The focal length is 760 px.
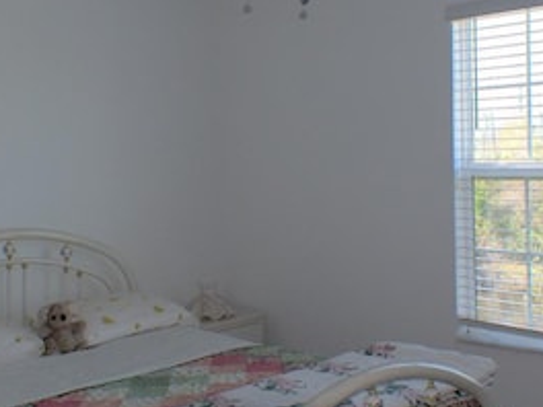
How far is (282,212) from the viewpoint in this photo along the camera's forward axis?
4.43 metres

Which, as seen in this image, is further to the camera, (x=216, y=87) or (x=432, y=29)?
(x=216, y=87)

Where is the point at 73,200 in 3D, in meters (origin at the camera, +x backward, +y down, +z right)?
(-3.94, -0.02, -1.05)

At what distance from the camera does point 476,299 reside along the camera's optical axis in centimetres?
368

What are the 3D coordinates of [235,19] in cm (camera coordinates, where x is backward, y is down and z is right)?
(-455, -112, -22)

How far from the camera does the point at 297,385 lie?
2592 mm

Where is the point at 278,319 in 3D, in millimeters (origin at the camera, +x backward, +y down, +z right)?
(-4472, 677, 37)

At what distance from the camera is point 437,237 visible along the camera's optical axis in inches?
147

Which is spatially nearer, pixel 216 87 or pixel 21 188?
pixel 21 188

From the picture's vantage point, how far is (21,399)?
2.57 meters

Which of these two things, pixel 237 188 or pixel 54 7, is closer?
pixel 54 7

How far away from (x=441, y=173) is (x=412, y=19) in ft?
2.57

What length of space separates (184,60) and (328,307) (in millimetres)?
1678

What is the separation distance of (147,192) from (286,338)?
46.1 inches

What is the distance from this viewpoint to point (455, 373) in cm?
227

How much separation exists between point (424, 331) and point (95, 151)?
1952mm

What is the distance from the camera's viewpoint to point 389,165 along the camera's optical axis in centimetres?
391

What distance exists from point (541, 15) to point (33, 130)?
2474mm

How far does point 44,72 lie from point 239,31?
128 cm

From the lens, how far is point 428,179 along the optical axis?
3.75 meters

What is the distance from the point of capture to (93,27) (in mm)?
4014
